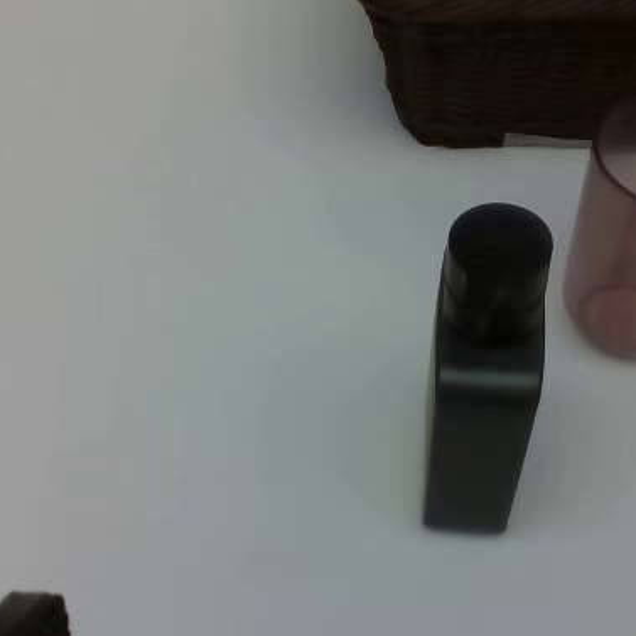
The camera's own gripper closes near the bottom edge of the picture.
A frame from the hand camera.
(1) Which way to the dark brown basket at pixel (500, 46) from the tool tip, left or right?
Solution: Right
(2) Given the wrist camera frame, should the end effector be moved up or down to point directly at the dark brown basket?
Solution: Up
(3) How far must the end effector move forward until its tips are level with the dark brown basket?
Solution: Approximately 36.1 cm
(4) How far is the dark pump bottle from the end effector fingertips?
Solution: Approximately 18.4 cm
